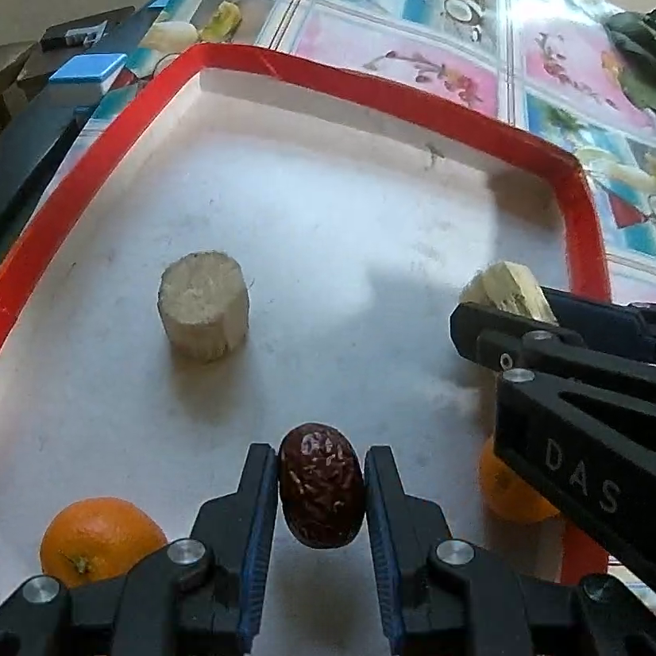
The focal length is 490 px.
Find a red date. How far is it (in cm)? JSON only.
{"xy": [322, 484], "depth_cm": 10.5}
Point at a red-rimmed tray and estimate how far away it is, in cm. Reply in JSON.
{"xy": [580, 193], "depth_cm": 18.1}
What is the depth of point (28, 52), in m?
0.84
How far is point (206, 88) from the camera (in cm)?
21.0
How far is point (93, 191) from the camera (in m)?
0.16
